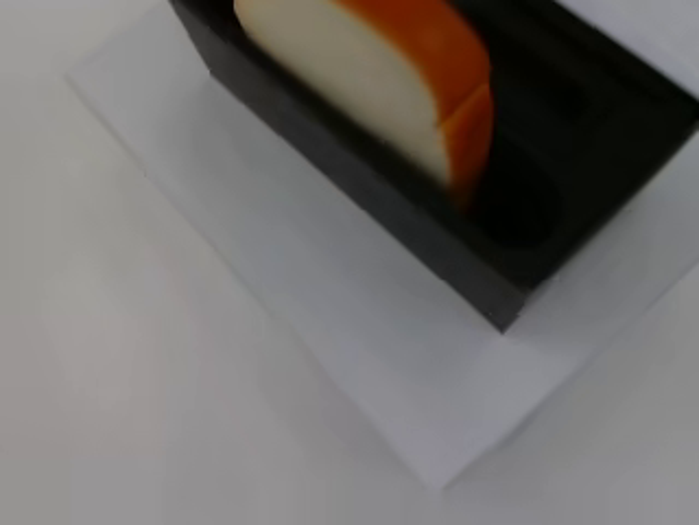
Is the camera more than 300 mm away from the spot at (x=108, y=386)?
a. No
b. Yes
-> b.
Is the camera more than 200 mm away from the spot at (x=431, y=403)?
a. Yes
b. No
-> a.
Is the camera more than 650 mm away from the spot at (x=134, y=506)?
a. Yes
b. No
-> b.
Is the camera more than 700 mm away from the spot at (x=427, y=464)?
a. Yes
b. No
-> b.
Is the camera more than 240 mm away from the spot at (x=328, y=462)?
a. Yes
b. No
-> a.
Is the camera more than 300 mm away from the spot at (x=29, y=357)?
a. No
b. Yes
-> b.
